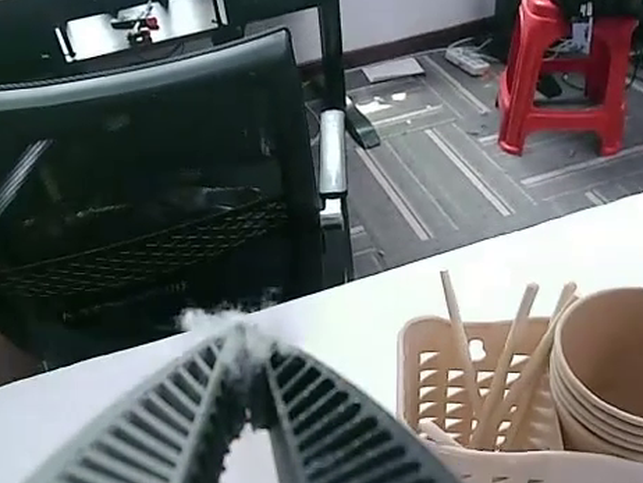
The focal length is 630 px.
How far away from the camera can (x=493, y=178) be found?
5.764 ft

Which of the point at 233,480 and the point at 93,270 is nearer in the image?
the point at 233,480

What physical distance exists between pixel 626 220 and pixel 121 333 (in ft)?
1.915

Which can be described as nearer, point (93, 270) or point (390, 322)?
point (390, 322)

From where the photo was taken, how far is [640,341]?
0.308 metres

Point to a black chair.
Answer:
(117, 196)

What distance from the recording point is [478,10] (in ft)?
7.570

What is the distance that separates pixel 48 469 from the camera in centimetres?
8.6

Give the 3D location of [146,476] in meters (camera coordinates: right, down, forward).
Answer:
(-0.024, 0.032, 0.087)

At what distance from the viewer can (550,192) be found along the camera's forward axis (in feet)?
5.603

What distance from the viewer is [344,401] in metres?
0.104

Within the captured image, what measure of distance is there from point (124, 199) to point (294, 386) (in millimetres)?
629

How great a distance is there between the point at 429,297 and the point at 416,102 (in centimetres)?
160.5

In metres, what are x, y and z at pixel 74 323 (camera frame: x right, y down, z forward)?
(-0.309, 0.103, 0.776)

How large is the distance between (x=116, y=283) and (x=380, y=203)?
1036 millimetres

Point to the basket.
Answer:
(464, 447)

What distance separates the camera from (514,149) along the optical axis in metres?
1.828

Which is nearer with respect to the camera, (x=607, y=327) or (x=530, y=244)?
(x=607, y=327)

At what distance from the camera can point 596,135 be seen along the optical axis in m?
1.866
